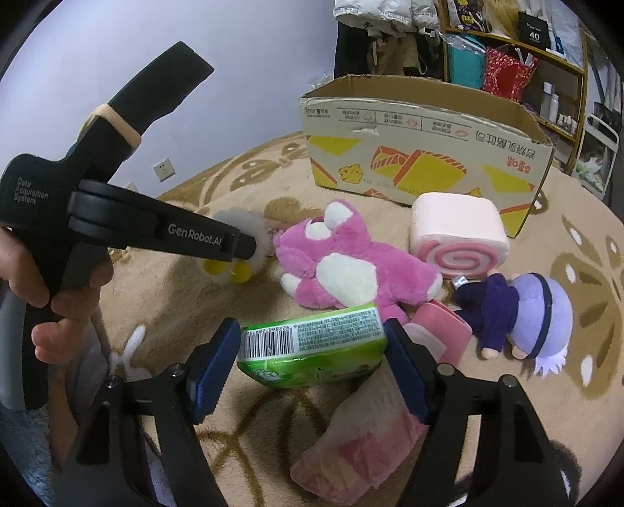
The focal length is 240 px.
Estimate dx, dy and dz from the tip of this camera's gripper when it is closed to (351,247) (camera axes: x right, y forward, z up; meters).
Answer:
(0.024, 0.022, 0.044)

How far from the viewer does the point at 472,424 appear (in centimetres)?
9.9

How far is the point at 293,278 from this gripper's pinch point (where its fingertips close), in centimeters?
5.0

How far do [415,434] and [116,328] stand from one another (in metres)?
0.28

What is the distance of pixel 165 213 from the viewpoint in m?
0.08

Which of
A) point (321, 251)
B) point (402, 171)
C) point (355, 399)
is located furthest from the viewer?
point (402, 171)

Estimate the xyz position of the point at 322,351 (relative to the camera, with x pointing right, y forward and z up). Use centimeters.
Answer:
(0.5, 10.5, -4.3)

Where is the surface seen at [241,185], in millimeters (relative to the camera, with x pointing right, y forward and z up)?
(-106, 343, 111)

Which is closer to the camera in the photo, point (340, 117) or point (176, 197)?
point (340, 117)

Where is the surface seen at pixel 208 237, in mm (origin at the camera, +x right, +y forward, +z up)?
(-47, 102, 9)

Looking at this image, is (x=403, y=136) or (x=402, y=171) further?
(x=402, y=171)

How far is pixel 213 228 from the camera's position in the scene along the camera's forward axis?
0.10 meters

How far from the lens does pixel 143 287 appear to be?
0.22 meters

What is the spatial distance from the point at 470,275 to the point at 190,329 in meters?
0.23

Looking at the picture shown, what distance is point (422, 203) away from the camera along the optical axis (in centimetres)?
16.9

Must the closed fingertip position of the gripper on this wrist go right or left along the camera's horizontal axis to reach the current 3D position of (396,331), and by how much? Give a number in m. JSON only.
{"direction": "right", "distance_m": 0.036}

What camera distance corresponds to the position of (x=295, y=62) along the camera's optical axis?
2.984ft

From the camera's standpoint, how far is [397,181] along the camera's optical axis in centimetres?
21.7

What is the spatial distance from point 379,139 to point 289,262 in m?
0.14

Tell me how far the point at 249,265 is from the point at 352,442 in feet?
0.47

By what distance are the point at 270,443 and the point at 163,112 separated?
0.19 metres

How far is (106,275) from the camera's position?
0.09 metres

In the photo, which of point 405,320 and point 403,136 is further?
point 403,136

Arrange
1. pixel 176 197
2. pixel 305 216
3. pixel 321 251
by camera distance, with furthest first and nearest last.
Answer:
1. pixel 176 197
2. pixel 305 216
3. pixel 321 251

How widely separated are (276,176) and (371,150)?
15.0 centimetres

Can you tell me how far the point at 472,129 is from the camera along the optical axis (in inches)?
5.31

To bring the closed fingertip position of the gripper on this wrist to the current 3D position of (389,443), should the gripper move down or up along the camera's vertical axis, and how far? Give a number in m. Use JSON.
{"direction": "down", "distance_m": 0.057}
